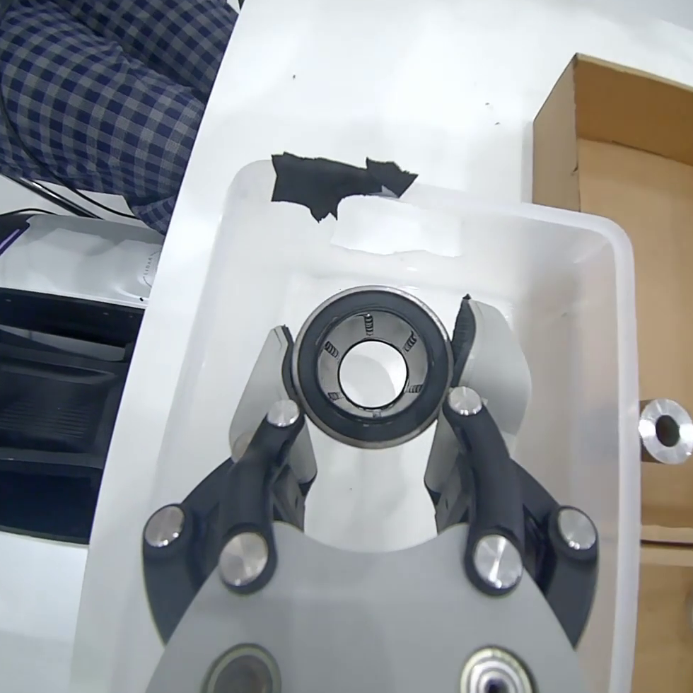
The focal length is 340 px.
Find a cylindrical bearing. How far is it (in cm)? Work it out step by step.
Position in the image: (348, 417)
Edge pixels: (342, 440), (400, 291)
Apparent size = sqrt((400 - 342)^2 + (440 - 291)^2) = 160 px
True size: about 5.0 cm
Depth = focal length * true size / apparent size = 340 * 5.0 / 160 = 10.6 cm
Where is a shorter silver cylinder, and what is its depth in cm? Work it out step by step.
Position in the image: (666, 425)
Edge pixels: (667, 399), (667, 464)
Apparent size = 464 - 399 = 65 px
True size: about 3.7 cm
Depth = focal length * true size / apparent size = 340 * 3.7 / 65 = 19.4 cm
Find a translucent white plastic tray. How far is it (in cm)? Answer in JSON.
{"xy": [558, 271], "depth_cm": 20.0}
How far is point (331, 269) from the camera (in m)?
0.245
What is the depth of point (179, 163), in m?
0.337
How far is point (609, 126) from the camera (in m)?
0.279
